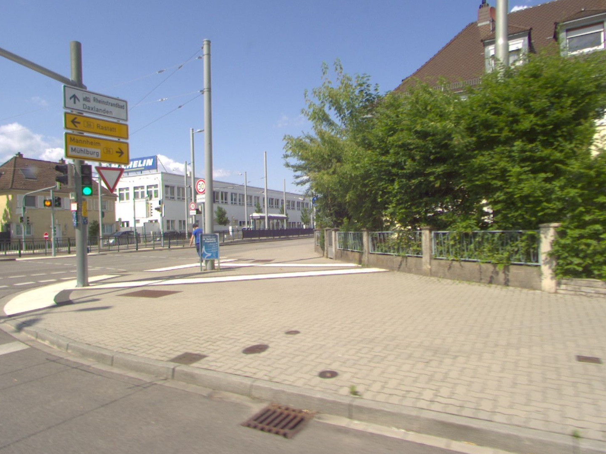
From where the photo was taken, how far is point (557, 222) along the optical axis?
9037mm

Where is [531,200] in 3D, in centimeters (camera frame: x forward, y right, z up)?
(801, 432, 48)

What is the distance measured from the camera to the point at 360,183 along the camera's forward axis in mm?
13782

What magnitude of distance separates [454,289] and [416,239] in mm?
2753

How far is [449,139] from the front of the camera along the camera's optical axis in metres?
9.32

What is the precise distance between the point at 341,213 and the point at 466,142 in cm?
1007

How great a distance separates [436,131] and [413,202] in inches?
92.8

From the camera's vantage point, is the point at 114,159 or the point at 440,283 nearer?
the point at 440,283

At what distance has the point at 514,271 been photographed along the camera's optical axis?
28.1ft

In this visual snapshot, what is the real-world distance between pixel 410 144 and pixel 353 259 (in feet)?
17.8

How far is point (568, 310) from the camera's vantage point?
6482mm

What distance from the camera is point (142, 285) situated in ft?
35.5

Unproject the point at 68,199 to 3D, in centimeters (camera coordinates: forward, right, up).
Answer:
(4685, -2722, 312)

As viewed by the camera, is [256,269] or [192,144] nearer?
[256,269]

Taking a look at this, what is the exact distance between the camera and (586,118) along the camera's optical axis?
8039 millimetres

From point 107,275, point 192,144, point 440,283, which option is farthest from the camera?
point 192,144

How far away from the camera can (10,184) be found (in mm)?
41573

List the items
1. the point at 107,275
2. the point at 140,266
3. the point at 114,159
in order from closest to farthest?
1. the point at 114,159
2. the point at 107,275
3. the point at 140,266

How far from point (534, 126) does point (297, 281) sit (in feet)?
20.1

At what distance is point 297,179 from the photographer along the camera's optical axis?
60.4ft

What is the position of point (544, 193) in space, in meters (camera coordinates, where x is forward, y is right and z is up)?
(7.80, 4.46, 0.59)

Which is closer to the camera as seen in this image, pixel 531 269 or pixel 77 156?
pixel 531 269

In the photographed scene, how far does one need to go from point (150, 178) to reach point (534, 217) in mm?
61956
